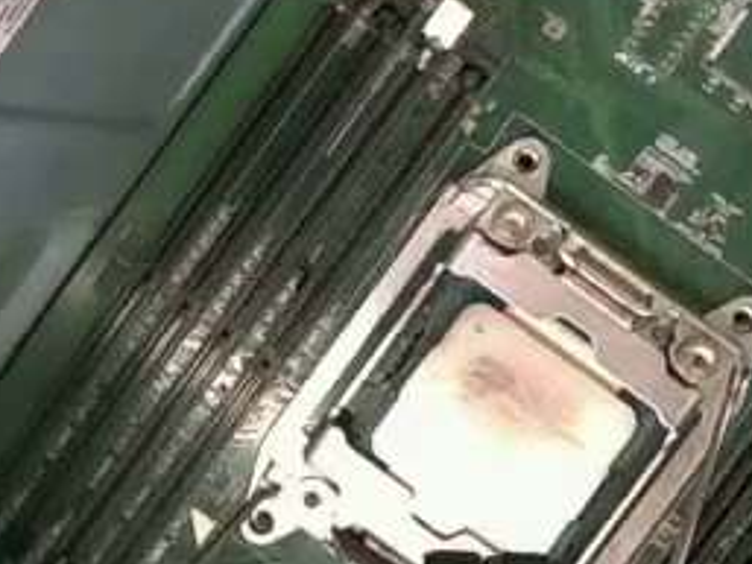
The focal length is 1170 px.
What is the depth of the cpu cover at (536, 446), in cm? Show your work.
Real size ≈ 7.7 cm
Edge pixels: (354, 314), (655, 532)
Size in the image = √((655 - 354)² + (532 - 314)²) = 372 px
Depth = focal length · real size / size in the image = 1170 · 7.7 / 372 = 24.2 cm
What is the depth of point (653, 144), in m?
0.240
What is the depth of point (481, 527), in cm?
23.5
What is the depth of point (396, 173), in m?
0.239
